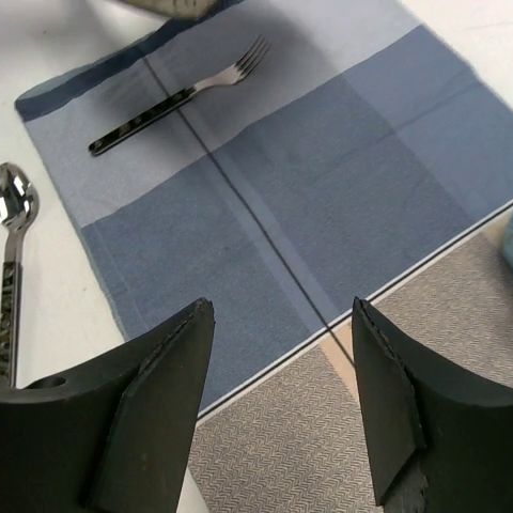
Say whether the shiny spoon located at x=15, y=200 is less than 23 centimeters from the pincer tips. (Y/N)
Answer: N.
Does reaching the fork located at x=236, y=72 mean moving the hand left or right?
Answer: Left.
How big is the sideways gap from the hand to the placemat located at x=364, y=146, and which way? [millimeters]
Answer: Right: 67 millimeters.
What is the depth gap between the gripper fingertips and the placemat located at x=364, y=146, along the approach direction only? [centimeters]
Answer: About 26 centimeters.
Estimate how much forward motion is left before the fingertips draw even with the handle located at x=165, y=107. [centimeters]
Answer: About 31 centimeters.
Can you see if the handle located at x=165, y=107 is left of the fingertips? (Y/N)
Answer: Y.
